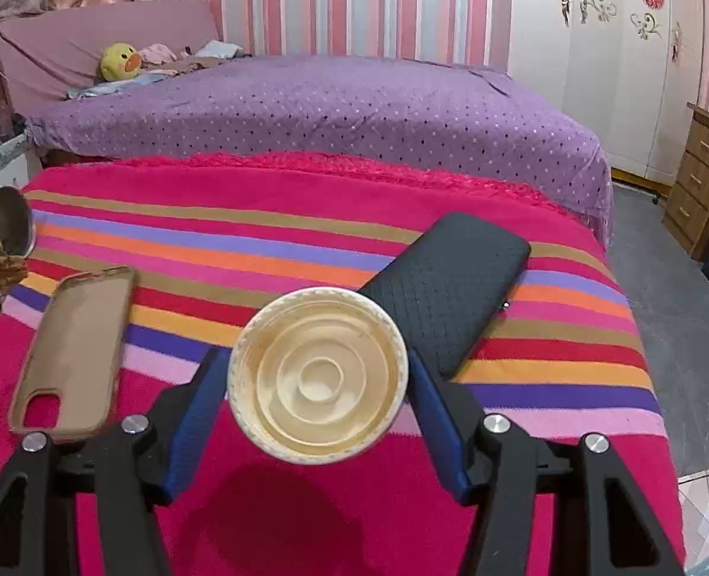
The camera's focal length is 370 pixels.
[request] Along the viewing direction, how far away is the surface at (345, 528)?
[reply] around 131 mm
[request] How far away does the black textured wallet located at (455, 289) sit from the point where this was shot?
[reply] around 228 mm
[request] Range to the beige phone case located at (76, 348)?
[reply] around 183 mm
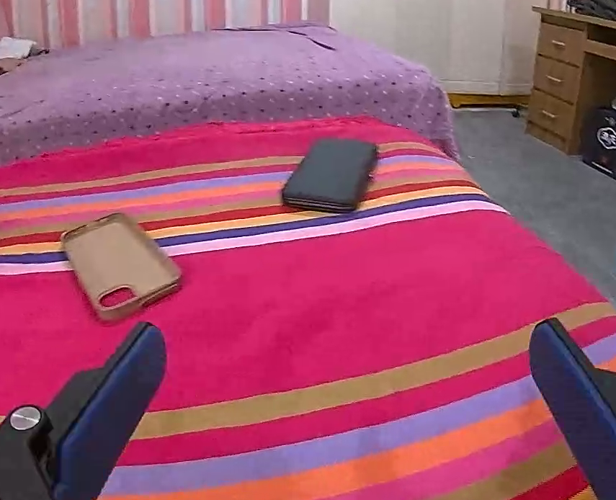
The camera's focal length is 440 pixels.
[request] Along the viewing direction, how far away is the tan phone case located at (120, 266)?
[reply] around 354 mm
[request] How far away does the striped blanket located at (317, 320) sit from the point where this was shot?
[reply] around 301 mm
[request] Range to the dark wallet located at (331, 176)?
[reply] around 463 mm
